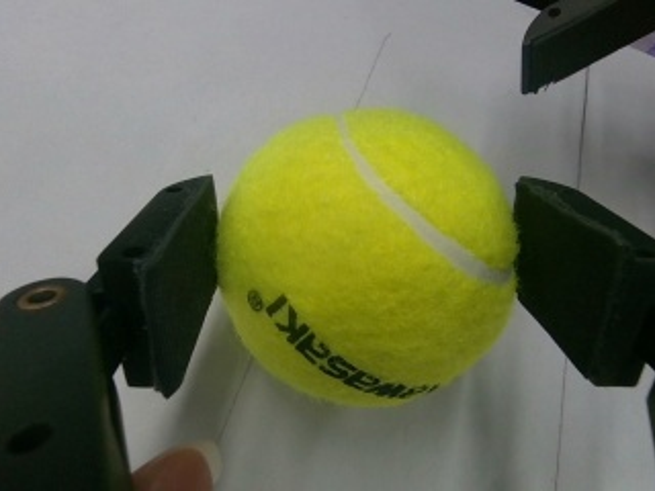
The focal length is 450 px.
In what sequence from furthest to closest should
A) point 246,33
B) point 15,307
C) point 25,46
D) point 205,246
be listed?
point 246,33, point 25,46, point 205,246, point 15,307

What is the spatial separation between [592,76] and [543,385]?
0.158 m

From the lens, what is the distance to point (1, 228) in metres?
0.122

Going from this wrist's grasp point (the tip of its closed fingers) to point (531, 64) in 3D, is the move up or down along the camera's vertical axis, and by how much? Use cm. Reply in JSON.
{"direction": "up", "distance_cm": 4.8}

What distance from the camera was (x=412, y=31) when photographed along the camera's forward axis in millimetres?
198

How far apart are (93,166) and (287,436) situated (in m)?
0.098

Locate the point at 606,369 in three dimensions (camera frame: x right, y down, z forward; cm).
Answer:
(5.1, 2.2, 7.9)

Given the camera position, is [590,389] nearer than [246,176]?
No

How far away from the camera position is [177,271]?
0.271 feet

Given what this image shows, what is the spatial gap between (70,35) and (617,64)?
0.246 metres

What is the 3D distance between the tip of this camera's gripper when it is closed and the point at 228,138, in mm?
67

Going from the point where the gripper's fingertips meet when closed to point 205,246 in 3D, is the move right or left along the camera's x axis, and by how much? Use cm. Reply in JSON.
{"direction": "left", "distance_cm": 3.3}

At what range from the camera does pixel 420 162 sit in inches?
2.86

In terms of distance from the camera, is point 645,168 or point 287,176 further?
point 645,168

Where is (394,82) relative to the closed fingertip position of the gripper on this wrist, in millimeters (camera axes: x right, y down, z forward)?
(20, -62, 73)

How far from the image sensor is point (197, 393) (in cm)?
11.4

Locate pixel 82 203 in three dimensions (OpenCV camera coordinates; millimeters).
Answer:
(-71, -12, 130)

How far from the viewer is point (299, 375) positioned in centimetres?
7.8

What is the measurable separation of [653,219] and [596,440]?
0.098 meters

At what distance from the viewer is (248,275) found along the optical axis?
0.249 ft

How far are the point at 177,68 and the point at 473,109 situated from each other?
0.118 m

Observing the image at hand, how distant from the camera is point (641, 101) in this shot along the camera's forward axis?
0.211 meters

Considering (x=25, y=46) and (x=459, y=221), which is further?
(x=25, y=46)

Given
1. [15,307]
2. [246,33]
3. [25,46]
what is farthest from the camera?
[246,33]

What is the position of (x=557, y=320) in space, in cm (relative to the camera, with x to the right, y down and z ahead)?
(4.7, 1.5, 8.9)

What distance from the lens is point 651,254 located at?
70mm

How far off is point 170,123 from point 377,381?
0.115 meters
